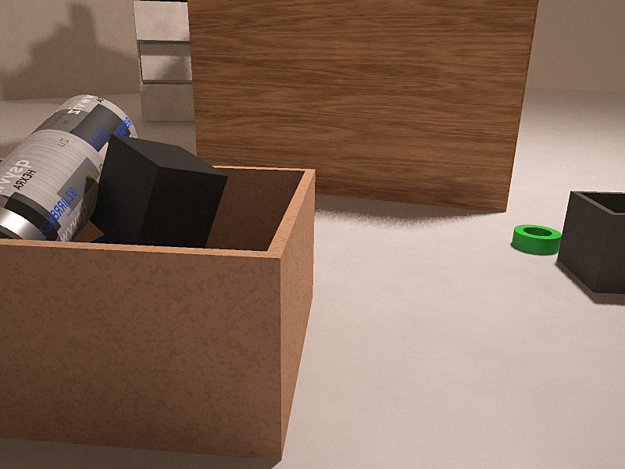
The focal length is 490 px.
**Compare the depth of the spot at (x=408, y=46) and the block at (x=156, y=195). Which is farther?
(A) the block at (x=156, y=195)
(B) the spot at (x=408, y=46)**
B

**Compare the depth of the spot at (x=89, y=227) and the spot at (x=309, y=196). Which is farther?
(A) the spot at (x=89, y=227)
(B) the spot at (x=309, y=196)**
A

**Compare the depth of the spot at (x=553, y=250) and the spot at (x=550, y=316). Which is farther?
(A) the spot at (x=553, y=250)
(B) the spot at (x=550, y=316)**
A

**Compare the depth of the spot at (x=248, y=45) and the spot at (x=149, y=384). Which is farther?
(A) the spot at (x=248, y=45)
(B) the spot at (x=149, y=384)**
A

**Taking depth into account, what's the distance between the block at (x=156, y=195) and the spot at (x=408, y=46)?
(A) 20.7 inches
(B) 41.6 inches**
A

